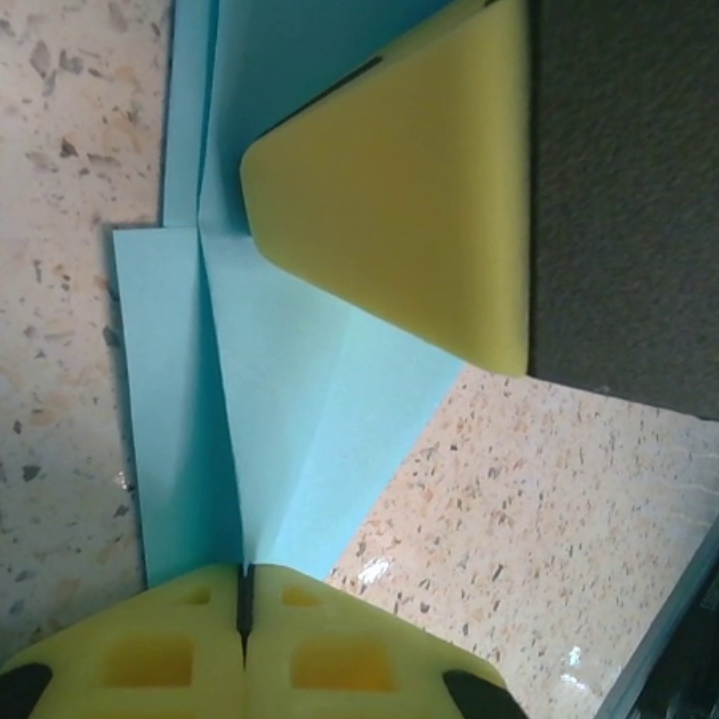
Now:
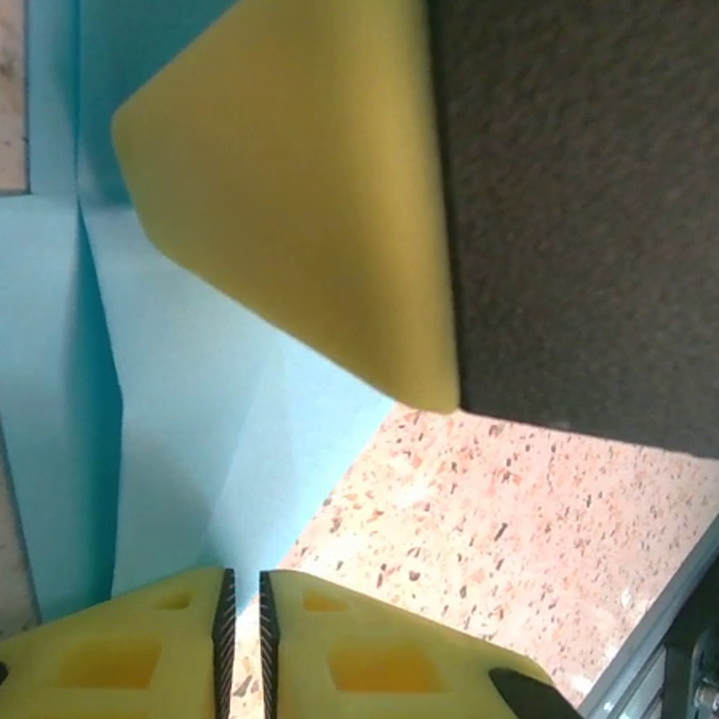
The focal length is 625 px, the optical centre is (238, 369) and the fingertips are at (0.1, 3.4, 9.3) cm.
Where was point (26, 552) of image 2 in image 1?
[114, 542]
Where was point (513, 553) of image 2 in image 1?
[508, 595]
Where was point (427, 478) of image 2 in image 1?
[437, 512]
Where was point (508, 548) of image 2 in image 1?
[504, 590]
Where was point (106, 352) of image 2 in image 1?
[213, 361]
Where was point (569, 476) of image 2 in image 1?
[554, 525]
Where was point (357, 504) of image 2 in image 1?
[379, 530]
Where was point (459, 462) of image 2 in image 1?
[464, 500]
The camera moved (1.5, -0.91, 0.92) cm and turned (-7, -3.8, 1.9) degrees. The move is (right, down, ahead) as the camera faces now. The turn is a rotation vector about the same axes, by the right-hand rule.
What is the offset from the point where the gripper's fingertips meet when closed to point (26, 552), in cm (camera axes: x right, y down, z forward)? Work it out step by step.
In image 1: (114, 542)
Lens distortion: small
With the camera's turn undone = (114, 542) rotated by (7, 3.8, -1.9) degrees = (164, 464)
Shift in x = 164 - 26 = 138 px
Pixels from centre = 164 - 238 = -74 px
Depth = (focal length · move right - pixels from centre · move ahead) / shift = (625 · 1.5 - (-74) · 0.92) / 138 = (937.5 - (-68.08)) / 138 = 1005.58 / 138 = 7.3 cm
Right of the camera = (x - centre x) · depth / focal length = (26 - 238) · 7.3 / 625 = -2.5 cm
Down from the camera = (y - centre y) · depth / focal length = (552 - 369) · 7.3 / 625 = 2.1 cm
From the fingertips = (right, down, depth) - fingertips = (-2.5, 2.1, 7.3) - (0.1, 3.4, 9.3) = (-2.6, -1.3, -2.0) cm
Between the fingers? no
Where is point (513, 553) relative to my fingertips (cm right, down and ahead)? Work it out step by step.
In image 1: (508, 595)
Lens distortion: small
With the camera's turn undone = (508, 595) rotated by (7, 3.8, -1.9) degrees = (554, 508)
Shift in y = 508 - 553 = -45 px
Pixels from centre = 508 - 369 = 139 px
Depth = (focal length · move down - pixels from centre · move ahead) / shift = (625 · (-0.91) - 139 · 0.92) / (-45) = (-568.75 - 127.88) / (-45) = -696.63 / (-45) = 15.5 cm
Right of the camera = (x - centre x) · depth / focal length = (513 - 238) · 15.5 / 625 = 6.8 cm
Down from the camera = (y - centre y) · depth / focal length = (553 - 369) · 15.5 / 625 = 4.6 cm
From the fingertips = (right, down, depth) - fingertips = (6.8, 4.6, 15.5) - (0.1, 3.4, 9.3) = (6.7, 1.2, 6.2) cm
Between the fingers? no
